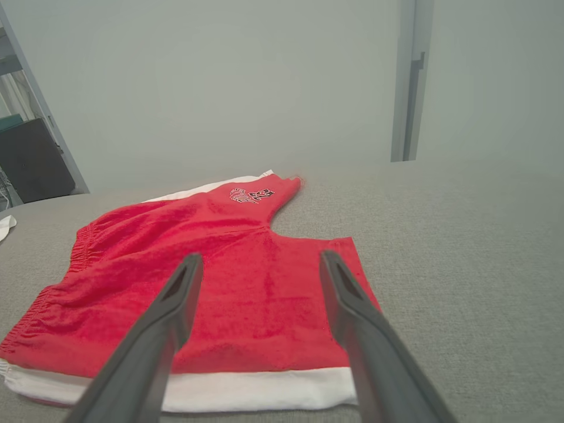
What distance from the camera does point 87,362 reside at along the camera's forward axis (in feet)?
0.624

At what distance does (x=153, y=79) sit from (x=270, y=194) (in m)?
0.565

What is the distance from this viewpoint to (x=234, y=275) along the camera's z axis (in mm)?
264

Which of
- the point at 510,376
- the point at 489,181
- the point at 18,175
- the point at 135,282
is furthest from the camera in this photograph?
the point at 18,175

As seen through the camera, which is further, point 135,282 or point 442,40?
point 442,40

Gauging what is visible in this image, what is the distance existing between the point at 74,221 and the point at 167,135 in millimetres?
454

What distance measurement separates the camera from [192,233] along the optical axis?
12.62 inches

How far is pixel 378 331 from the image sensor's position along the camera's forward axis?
7.3 centimetres

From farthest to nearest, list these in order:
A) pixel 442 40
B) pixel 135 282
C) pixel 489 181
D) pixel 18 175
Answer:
1. pixel 18 175
2. pixel 442 40
3. pixel 489 181
4. pixel 135 282

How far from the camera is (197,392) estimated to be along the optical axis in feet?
0.590

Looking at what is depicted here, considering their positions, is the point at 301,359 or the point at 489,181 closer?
the point at 301,359

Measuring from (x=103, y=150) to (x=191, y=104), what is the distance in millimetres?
325

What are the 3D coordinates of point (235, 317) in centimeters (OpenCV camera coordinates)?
(-3.8, 8.5, 22.4)

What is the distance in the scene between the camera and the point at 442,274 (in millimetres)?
248

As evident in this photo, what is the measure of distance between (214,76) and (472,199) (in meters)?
0.629

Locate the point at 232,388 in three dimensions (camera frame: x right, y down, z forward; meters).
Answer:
(-0.033, 0.117, 0.181)

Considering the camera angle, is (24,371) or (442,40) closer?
(24,371)

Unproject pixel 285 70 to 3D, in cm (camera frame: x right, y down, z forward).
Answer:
(0.5, -33.1, 71.4)

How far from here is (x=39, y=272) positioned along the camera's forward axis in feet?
1.008

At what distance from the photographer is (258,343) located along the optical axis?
197 millimetres

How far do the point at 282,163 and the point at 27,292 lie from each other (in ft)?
2.113

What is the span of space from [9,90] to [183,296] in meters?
3.678

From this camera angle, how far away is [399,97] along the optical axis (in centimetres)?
72.4
